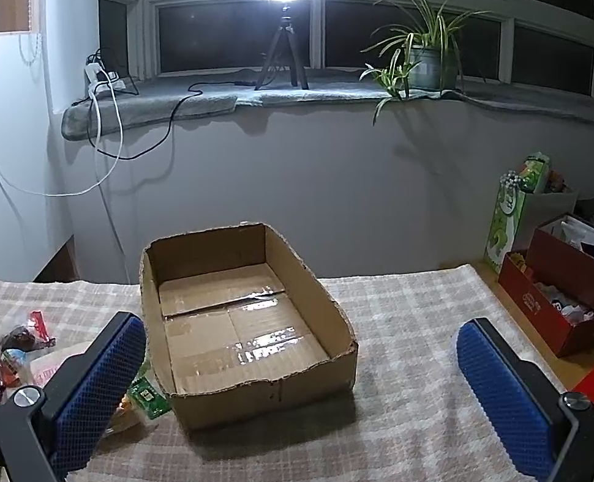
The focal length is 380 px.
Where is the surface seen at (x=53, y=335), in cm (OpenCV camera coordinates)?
(-28.4, 11.7, 36.6)

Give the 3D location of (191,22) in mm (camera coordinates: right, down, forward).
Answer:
(-428, -868, 1285)

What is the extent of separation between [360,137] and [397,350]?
52.9 cm

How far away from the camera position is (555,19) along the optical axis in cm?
124.2

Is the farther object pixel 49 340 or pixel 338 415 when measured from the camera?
pixel 49 340

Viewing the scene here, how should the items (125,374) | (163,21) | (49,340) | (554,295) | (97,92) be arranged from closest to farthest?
(125,374), (49,340), (554,295), (97,92), (163,21)

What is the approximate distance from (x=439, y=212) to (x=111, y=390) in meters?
0.891

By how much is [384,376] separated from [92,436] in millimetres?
309

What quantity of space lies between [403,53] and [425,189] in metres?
0.320

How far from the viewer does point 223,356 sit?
1.181 feet

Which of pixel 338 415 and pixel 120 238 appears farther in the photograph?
pixel 120 238

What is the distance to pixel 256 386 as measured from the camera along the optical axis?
263 millimetres

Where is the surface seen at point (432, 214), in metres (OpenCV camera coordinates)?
(0.330, -0.062, 0.877)

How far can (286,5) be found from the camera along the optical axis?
28.11 inches

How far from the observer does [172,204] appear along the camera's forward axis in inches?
32.38

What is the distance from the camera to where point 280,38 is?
0.745 metres

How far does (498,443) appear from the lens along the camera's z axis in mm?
251

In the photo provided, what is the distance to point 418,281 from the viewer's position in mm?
472

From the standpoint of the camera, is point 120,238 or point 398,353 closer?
point 398,353

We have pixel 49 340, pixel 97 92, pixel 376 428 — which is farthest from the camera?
pixel 97 92

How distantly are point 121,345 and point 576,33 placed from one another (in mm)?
2118

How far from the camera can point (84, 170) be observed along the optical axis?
0.770 metres

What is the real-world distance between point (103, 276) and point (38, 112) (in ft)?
1.486
